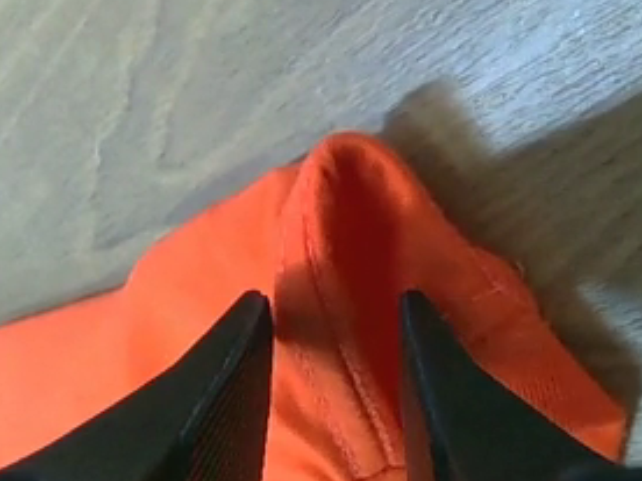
Q: Give me the range from the camera to the spot at (478, 354). [cm] Format: JSON
A: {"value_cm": 14.9}
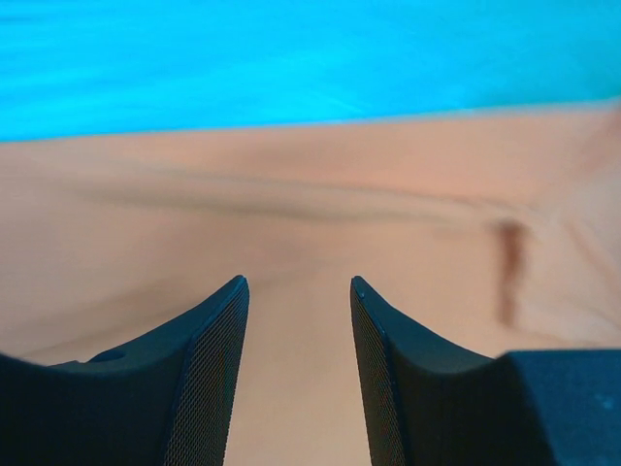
Q: Give me the range from the camera to the spot at (298, 354). [cm] Format: JSON
A: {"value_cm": 22.7}
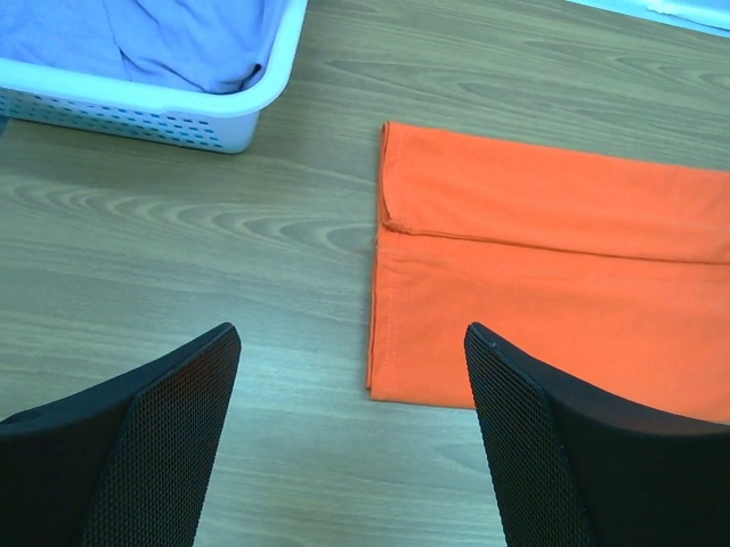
Q: Give me the range from the camera to the spot at (392, 490). [cm] Format: JSON
A: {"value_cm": 29.6}
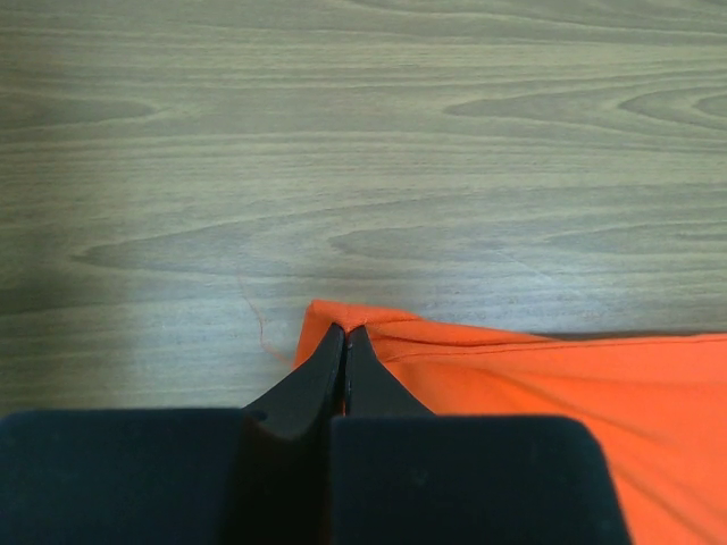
Q: Give me the range from the camera to the spot at (50, 256). [cm] Format: JSON
A: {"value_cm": 21.0}
